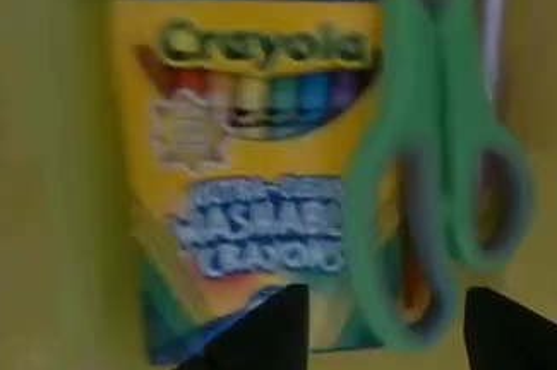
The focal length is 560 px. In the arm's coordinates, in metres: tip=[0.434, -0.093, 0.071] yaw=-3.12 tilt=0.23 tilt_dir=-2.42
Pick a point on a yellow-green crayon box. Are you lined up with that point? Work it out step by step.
Yellow-green crayon box: pixel (249, 165)
Spot straight below the gripper: (352, 256)
Offset right in the image ≈ -0.027 m
Offset up in the image ≈ 0.026 m
Image right, in the arm's axes = (cos(yaw), sin(yaw)) = (cos(-3.12), sin(-3.12)) = (-1.000, -0.022)
Image up, in the arm's axes = (-sin(yaw), cos(yaw)) = (0.022, -1.000)
Move = offset right × image right + offset up × image up = -0.027 × (-1.000, -0.022) + 0.026 × (0.022, -1.000) = (0.028, -0.025) m
Target = tip + move = (0.434, -0.093) + (0.028, -0.025) = (0.462, -0.118) m
Distance to move = √(0.028² + (-0.025)²) = 0.038 m
Lined up (within 0.02 m)? 0.038 ≥ 0.02, so no
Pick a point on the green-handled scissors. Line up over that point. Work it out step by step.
Green-handled scissors: pixel (436, 201)
Spot straight below the gripper: (352, 256)
Offset right in the image ≈ 0.023 m
Offset up in the image ≈ 0.014 m
Image right, in the arm's axes = (cos(yaw), sin(yaw)) = (cos(-3.12), sin(-3.12)) = (-1.000, -0.022)
Image up, in the arm's axes = (-sin(yaw), cos(yaw)) = (0.022, -1.000)
Move = offset right × image right + offset up × image up = 0.023 × (-1.000, -0.022) + 0.014 × (0.022, -1.000) = (-0.023, -0.015) m
Target = tip + move = (0.434, -0.093) + (-0.023, -0.015) = (0.411, -0.108) m
Distance to move = √((-0.023)² + (-0.015)²) = 0.027 m
Lined up before the move (within 0.02 m)? 0.027 ≥ 0.02, so no
